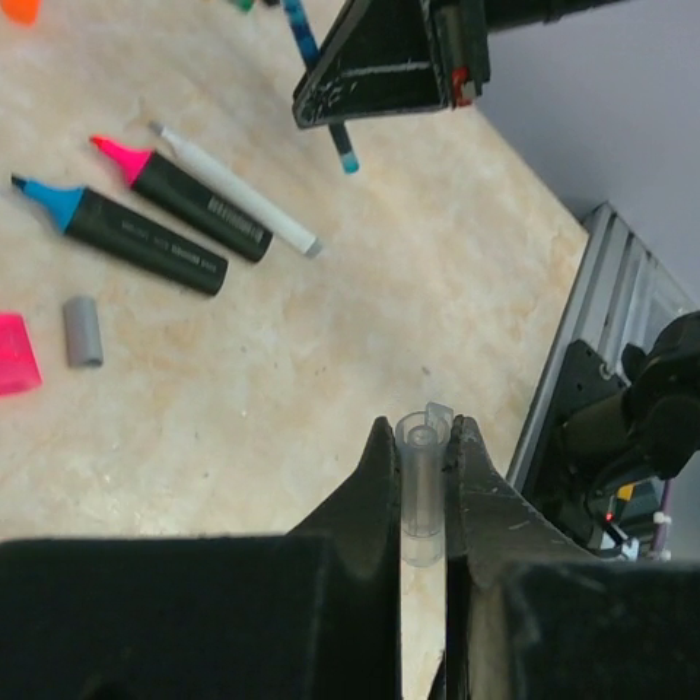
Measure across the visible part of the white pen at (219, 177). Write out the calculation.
Actual size ≈ 11.4 cm
Edges: (149, 124), (317, 252)
Size in the image = √((317 - 149)² + (252 - 124)²) = 211 px
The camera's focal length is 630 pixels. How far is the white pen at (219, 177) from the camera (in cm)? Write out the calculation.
Depth = focal length × actual size / size in the image = 630 × 11.4 / 211 = 34.0 cm
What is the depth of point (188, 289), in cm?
31.9
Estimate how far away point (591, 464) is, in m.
0.425
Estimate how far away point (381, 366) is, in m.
0.382
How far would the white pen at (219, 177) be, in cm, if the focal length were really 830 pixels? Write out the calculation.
Depth = focal length × actual size / size in the image = 830 × 11.4 / 211 = 44.8 cm
